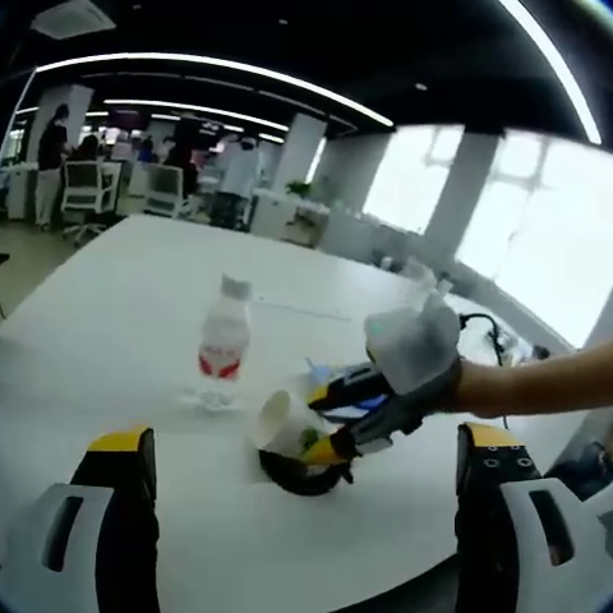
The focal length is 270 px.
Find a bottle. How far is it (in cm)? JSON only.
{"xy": [226, 326], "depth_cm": 26.4}
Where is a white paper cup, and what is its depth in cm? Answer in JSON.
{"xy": [286, 428], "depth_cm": 24.8}
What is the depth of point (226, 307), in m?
0.26
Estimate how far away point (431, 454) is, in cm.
35.4
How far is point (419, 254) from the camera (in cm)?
265.4
